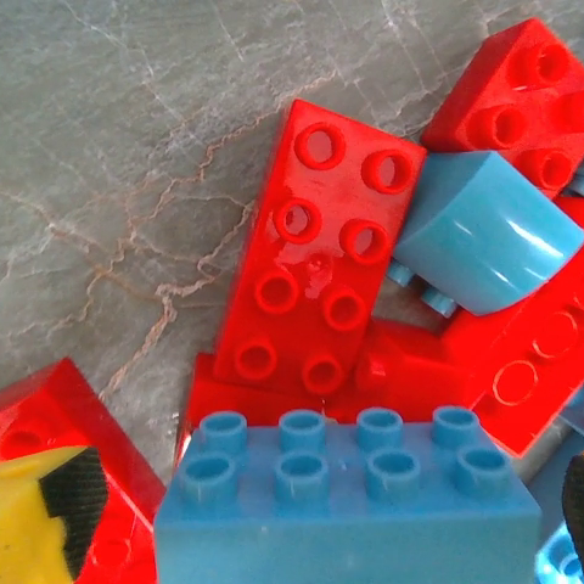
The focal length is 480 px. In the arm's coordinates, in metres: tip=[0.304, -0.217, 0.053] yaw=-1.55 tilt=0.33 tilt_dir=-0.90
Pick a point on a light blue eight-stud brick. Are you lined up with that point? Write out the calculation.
Light blue eight-stud brick: pixel (347, 487)
Where the gripper would land: (334, 470)
Error right in the picture ≈ -0.001 m
Error up in the picture ≈ 0.003 m
Picture right, in the arm's axes = (cos(yaw), sin(yaw)) = (cos(-1.55), sin(-1.55)) = (0.021, -1.000)
Picture up, in the arm's axes = (-sin(yaw), cos(yaw)) = (1.000, 0.021)
Move = error right × picture right + error up × picture up = -0.001 × (0.021, -1.000) + 0.003 × (1.000, 0.021) = (0.003, 0.001) m
Target = tip + move = (0.304, -0.217) + (0.003, 0.001) = (0.307, -0.216) m
Distance to move = √(0.003² + 0.001²) = 0.003 m
Lined up (within 0.02 m)? 0.003 < 0.02, so yes
